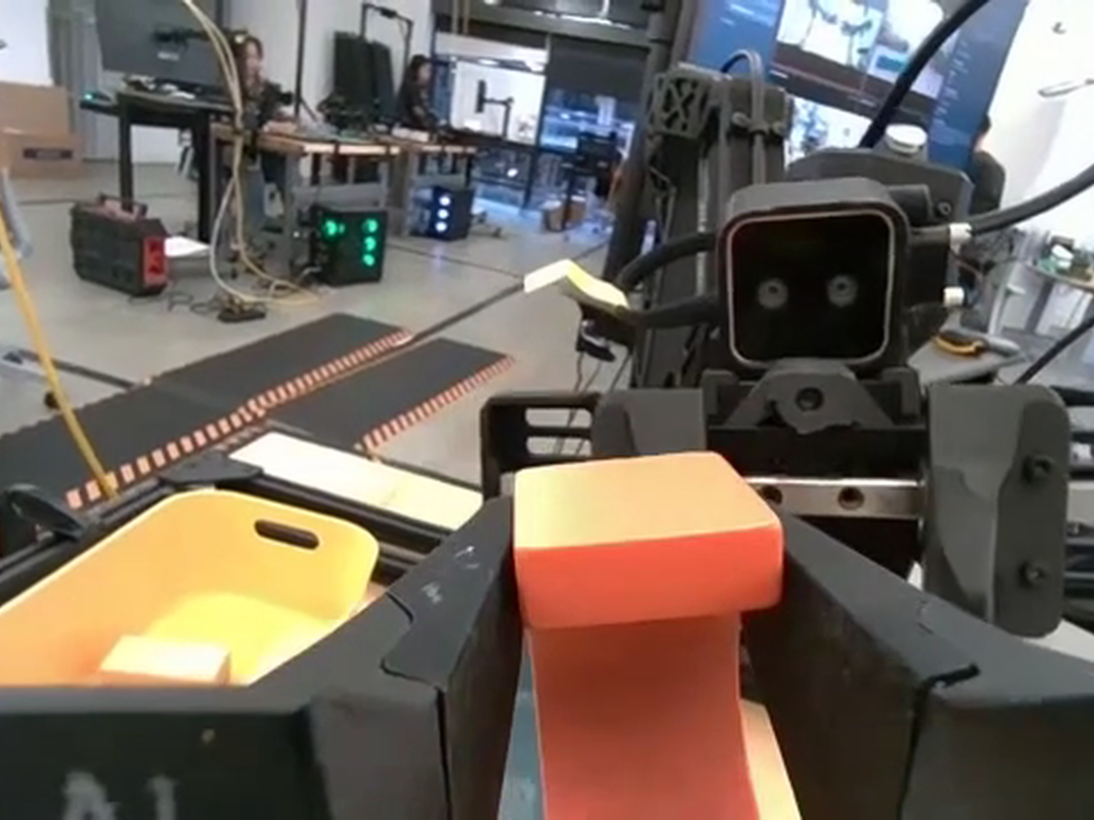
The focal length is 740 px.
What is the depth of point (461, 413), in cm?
305.6
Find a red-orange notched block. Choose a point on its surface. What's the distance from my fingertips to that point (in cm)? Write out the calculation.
Where the fingertips would meet: pixel (623, 546), depth ~ 11.0 cm
Red-orange notched block: pixel (648, 534), depth ~ 8.1 cm
Ahead = object depth - fingertip depth = 8.1 - 11.0 = -2.9 cm
Right of the fingertips ~ 0.0 cm
Down from the fingertips ~ -0.6 cm
Straight-line distance = sqrt(ahead**2 + right**2 + down**2) = sqrt((-2.9)**2 + 0.0**2 + (-0.6)**2) = 3.0 cm
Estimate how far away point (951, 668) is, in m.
0.060
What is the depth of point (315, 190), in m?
4.734
